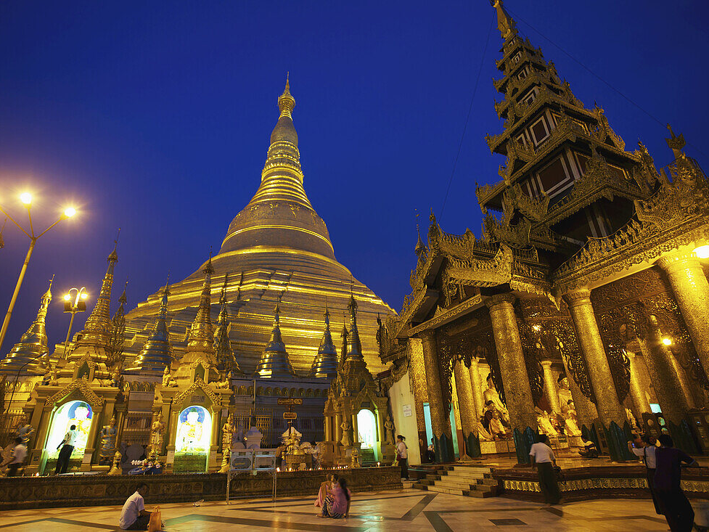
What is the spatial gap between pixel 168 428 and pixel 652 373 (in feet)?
51.7

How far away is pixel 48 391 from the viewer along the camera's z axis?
45.1 ft

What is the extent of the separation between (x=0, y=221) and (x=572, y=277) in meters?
34.8

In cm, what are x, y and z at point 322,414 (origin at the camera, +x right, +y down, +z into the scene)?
(-203, 929, 2458)

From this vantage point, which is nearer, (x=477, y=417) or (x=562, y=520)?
(x=562, y=520)

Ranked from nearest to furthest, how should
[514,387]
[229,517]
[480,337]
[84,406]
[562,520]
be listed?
[562,520]
[229,517]
[514,387]
[480,337]
[84,406]

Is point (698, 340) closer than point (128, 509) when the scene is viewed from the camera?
No

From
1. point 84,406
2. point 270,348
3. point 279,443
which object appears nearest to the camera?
point 84,406

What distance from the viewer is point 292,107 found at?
63479 millimetres

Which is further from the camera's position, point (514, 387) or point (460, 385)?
point (460, 385)

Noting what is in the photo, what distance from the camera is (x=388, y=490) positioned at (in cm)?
1099

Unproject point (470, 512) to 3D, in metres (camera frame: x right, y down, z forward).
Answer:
(1.97, 4.22, 6.83)

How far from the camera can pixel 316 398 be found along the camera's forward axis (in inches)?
979

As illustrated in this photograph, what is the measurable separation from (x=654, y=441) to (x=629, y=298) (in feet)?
11.2

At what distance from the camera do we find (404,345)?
15359mm

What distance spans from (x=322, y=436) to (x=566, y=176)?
19298 millimetres

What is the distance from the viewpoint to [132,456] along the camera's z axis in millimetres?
18574

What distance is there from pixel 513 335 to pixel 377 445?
976cm

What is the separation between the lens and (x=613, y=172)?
11.2 metres

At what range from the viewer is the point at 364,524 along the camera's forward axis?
6251 mm

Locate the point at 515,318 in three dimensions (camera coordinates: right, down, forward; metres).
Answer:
(4.12, 1.35, 10.33)

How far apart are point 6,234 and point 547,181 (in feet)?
199

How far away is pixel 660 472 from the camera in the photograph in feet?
16.0
